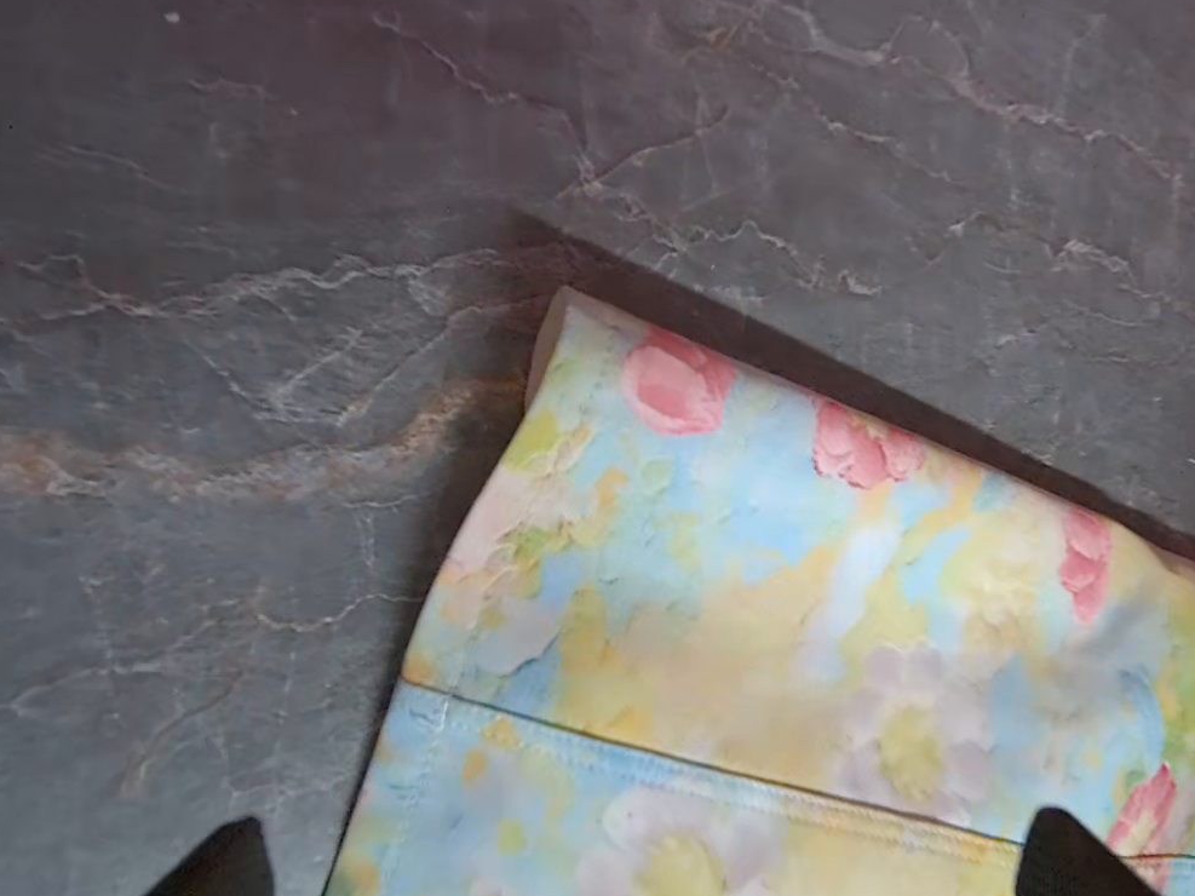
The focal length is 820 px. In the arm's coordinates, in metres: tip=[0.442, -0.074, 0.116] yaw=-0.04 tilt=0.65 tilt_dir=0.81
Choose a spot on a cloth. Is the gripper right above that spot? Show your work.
Cloth: at (777, 650)
Spot straight below the gripper: (452, 642)
Offset right in the picture ~ 0.085 m
Offset up in the picture ~ -0.012 m
Picture right, in the arm's axes = (cos(yaw), sin(yaw)) = (cos(-0.04), sin(-0.04)) = (0.999, -0.040)
Picture up, in the arm's axes = (-sin(yaw), cos(yaw)) = (0.040, 0.999)
Move = offset right * picture right + offset up * picture up = 0.085 * (0.999, -0.040) + (-0.012) * (0.040, 0.999) = (0.084, -0.015) m
New position = tip + move = (0.442, -0.074) + (0.084, -0.015) = (0.526, -0.089) m
Distance to move = sqrt(0.084**2 + (-0.015)**2) = 0.085 m
Lined up (within 0.02 m)? 0.085 >= 0.02, so no
